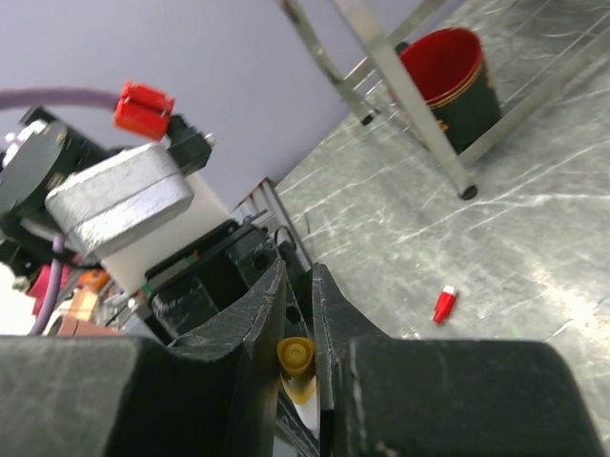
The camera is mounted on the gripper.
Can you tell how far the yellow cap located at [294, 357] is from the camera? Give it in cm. 10.5 cm.
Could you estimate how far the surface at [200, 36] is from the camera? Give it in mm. 573 mm.
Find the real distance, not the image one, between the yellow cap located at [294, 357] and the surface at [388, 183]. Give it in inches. 18.5 in.
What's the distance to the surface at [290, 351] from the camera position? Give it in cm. 10.5 cm.
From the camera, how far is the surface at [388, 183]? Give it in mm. 548 mm.
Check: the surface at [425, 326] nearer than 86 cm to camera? Yes.
